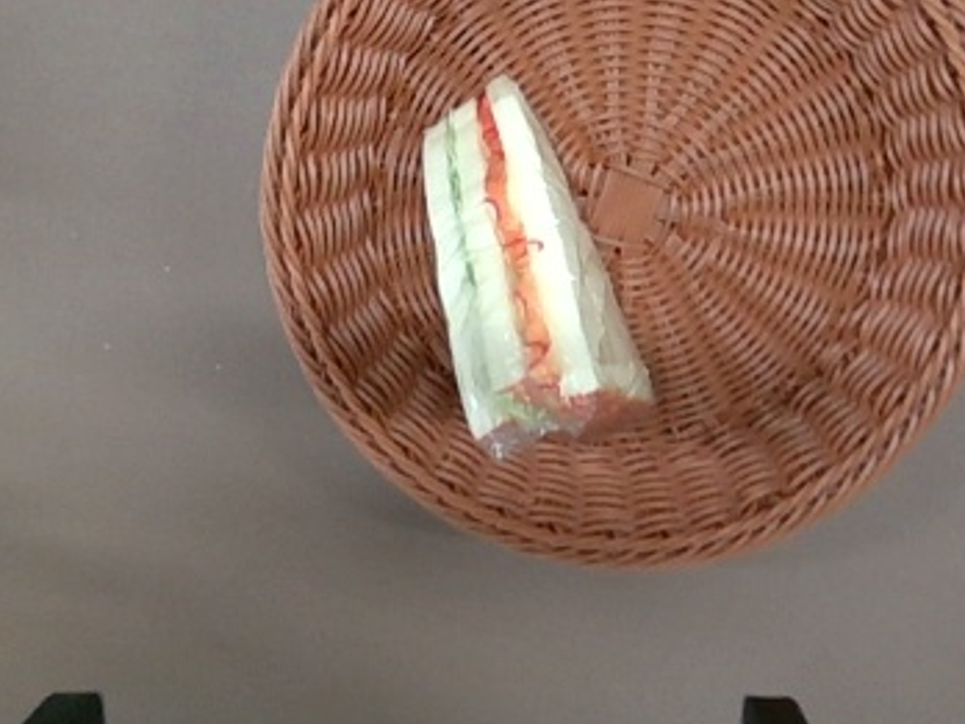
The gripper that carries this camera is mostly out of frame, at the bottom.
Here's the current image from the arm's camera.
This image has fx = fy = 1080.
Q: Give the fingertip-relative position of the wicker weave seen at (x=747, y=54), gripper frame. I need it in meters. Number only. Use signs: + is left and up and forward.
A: (-0.110, 0.132, 0.300)
